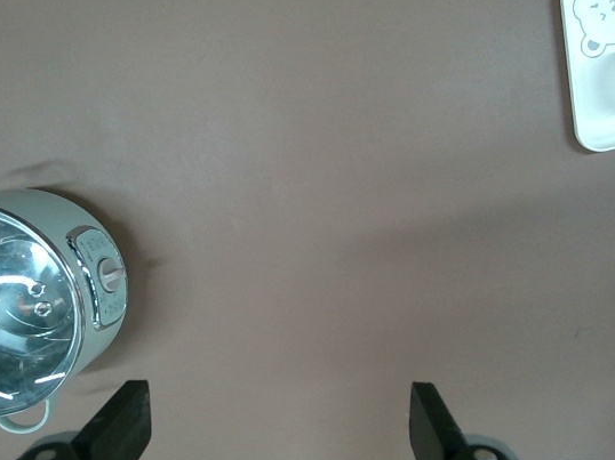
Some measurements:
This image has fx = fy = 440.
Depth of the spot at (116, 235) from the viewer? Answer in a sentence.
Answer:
The z-distance from the camera to the spot at (116, 235) is 59.2cm.
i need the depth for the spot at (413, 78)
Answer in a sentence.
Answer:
The picture puts the spot at (413, 78) at a depth of 55.9cm.
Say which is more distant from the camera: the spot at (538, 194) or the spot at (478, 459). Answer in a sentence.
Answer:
Measured from the camera, the farther of the spot at (538, 194) and the spot at (478, 459) is the spot at (538, 194).
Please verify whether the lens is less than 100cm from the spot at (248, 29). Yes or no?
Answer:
yes
